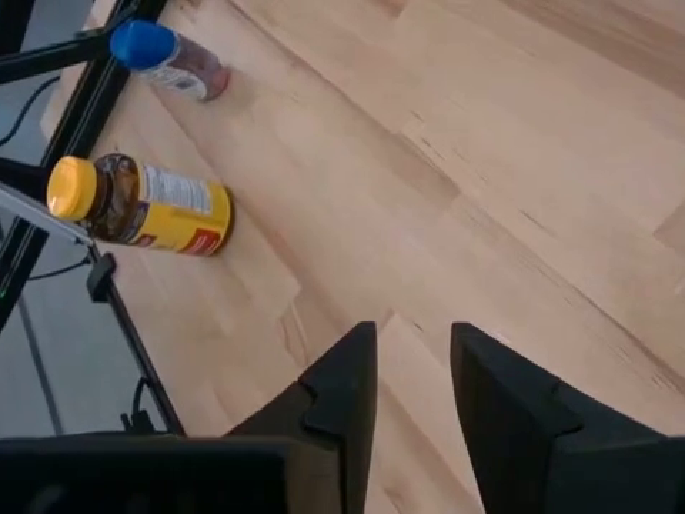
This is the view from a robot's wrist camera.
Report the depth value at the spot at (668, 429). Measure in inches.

I'd say 8.6 in.

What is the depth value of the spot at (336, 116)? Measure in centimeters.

The camera is 38.2 cm from the spot at (336, 116).

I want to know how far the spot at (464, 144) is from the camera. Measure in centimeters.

Roughly 30.8 cm.

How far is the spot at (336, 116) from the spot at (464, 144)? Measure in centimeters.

I'd say 12.1 cm.

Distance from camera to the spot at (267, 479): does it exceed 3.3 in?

no

